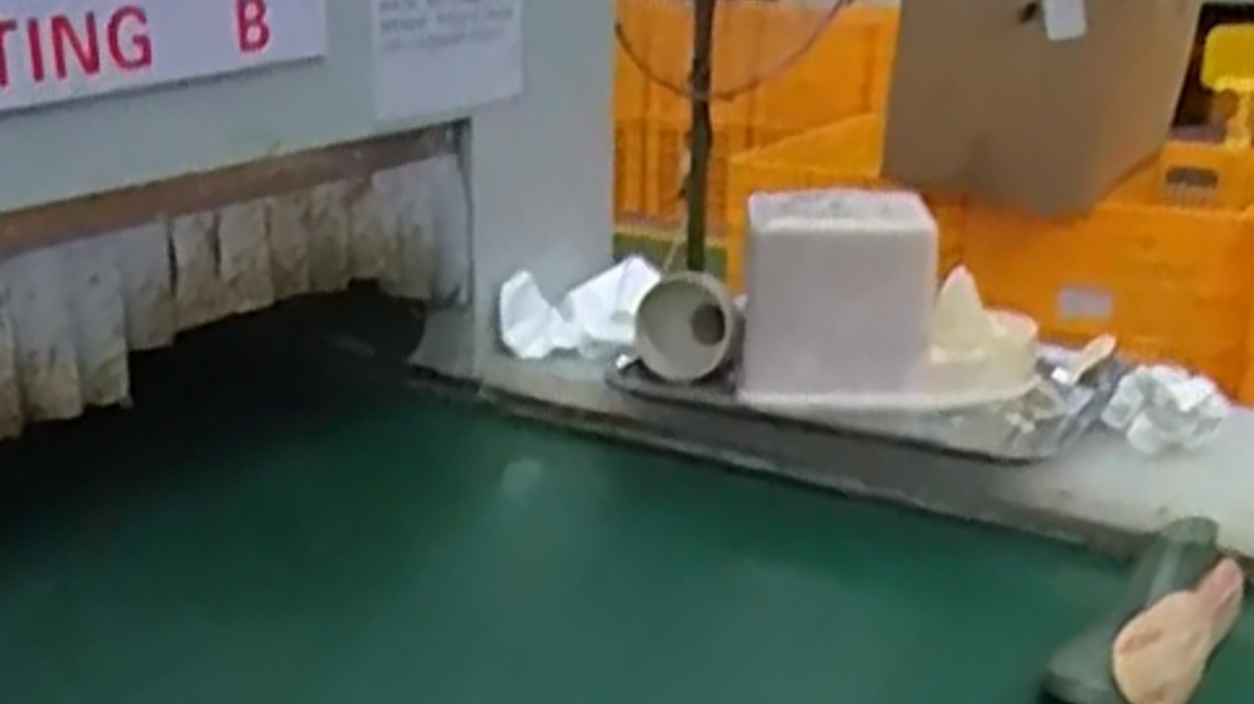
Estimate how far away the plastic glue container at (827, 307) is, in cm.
124.9
